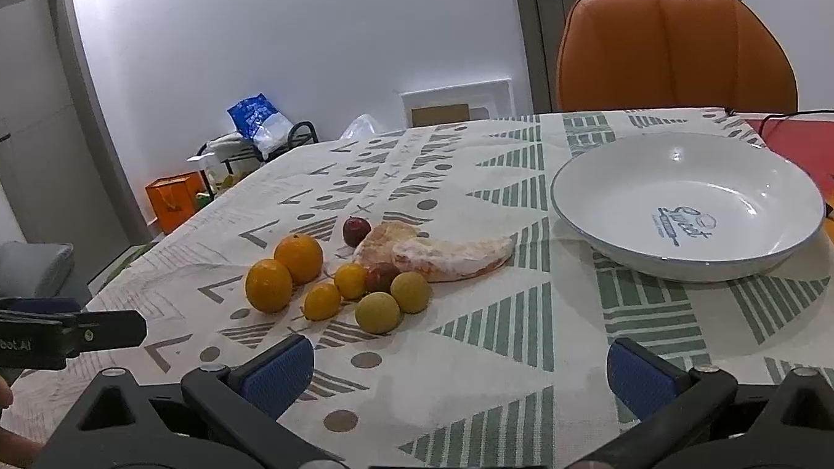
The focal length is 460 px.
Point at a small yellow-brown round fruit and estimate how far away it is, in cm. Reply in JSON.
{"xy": [412, 291], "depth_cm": 29.3}
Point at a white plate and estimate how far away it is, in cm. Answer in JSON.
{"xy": [676, 205], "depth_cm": 34.4}
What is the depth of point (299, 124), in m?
1.96
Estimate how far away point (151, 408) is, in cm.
6.4
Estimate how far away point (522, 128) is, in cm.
58.5
